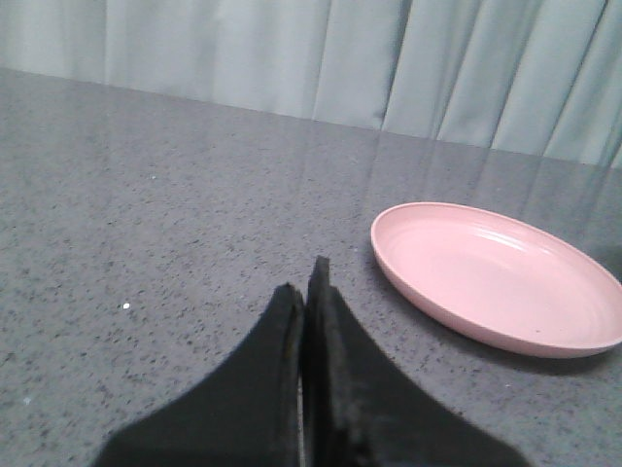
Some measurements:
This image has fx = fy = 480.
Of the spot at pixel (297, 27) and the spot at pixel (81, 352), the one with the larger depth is the spot at pixel (297, 27).
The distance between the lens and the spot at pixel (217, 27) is 700 millimeters.
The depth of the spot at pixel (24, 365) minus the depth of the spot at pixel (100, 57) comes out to -472 millimeters.
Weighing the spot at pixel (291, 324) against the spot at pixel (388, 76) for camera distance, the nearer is the spot at pixel (291, 324).
